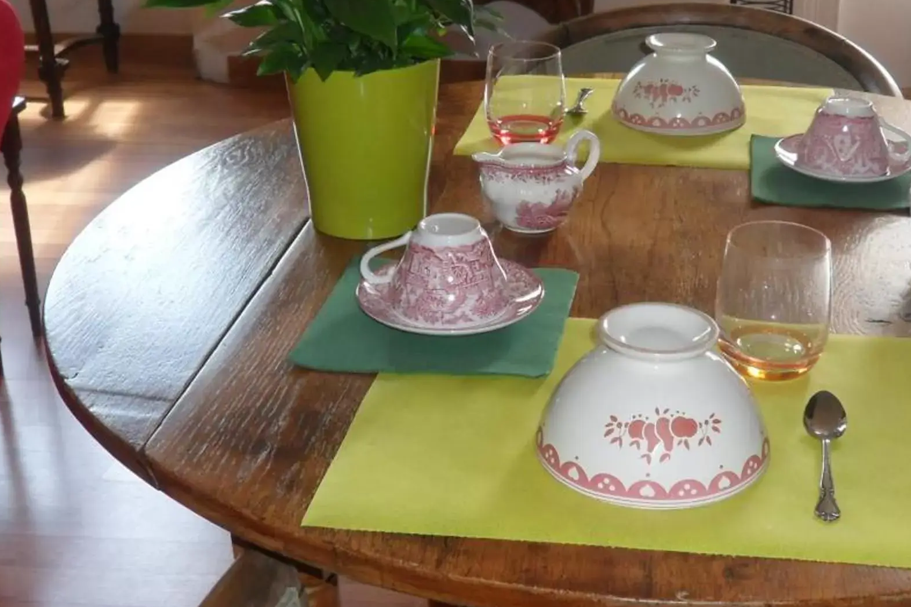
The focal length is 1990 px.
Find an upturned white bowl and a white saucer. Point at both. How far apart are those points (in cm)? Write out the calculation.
Upturned white bowl: pixel (654, 414), depth ≈ 128.7 cm
White saucer: pixel (506, 319), depth ≈ 148.8 cm
Difference in the image plane ≈ 12.2 cm
Depth difference = 148.8 − 128.7 = 20.1 cm
Distance = √(difference in the image plane² + depth difference²) = √(12.2² + 20.1²) = 23.5 cm
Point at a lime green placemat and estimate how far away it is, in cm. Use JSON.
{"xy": [512, 491], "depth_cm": 130.1}
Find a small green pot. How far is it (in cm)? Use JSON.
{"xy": [365, 147], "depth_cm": 163.0}
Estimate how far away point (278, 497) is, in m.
1.299
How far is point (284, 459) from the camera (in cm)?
133.8
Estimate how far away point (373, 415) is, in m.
1.385
